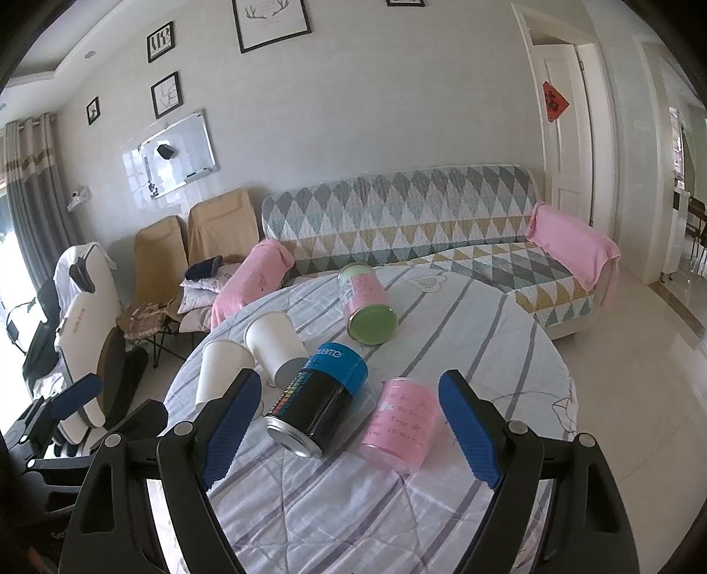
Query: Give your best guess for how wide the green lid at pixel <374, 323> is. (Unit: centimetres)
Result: Approx. 6.4 cm.
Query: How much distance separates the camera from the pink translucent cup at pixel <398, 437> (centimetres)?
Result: Approx. 18.7 cm.
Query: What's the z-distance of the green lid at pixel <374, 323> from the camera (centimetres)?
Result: Approx. 33.9 cm.
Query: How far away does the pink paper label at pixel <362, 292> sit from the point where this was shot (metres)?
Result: Approx. 0.354 m.
